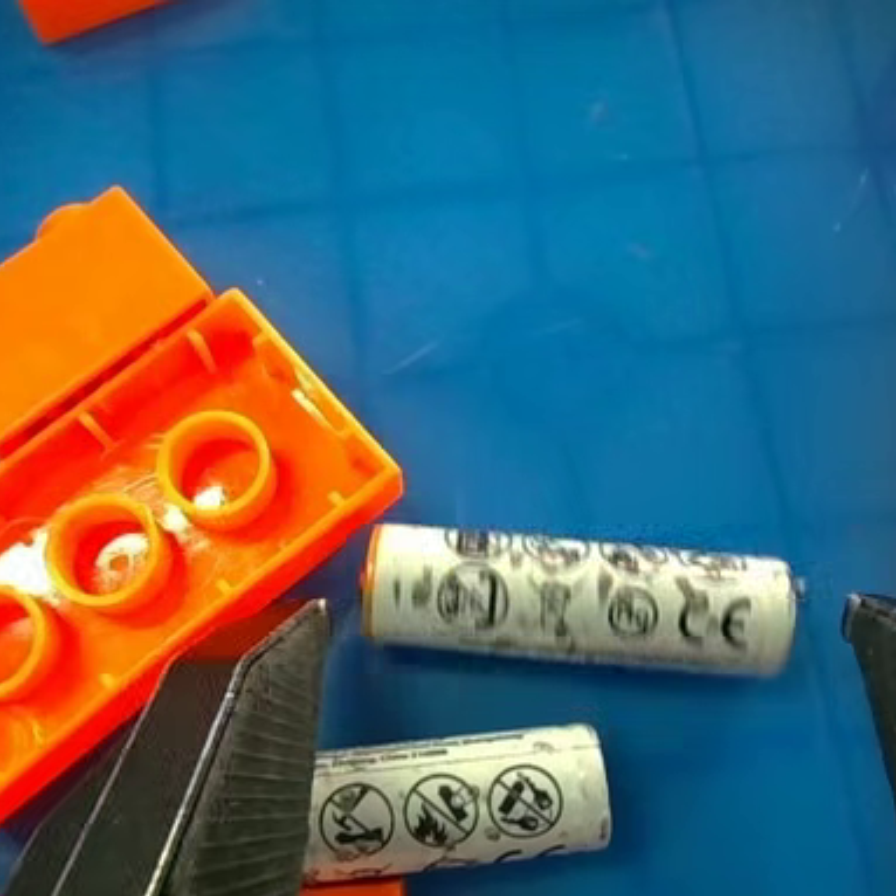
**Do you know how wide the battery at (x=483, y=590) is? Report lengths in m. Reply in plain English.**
The breadth of the battery at (x=483, y=590) is about 0.015 metres.

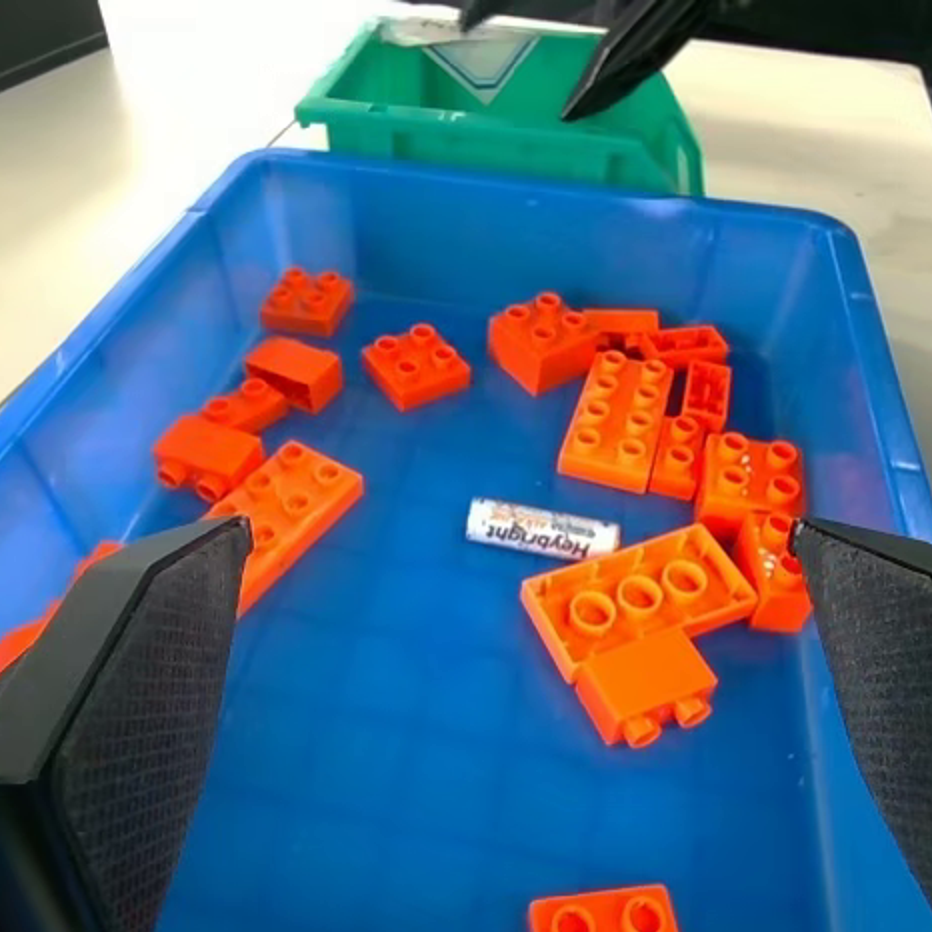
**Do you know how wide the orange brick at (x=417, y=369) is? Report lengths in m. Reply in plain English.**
The breadth of the orange brick at (x=417, y=369) is about 0.031 metres.

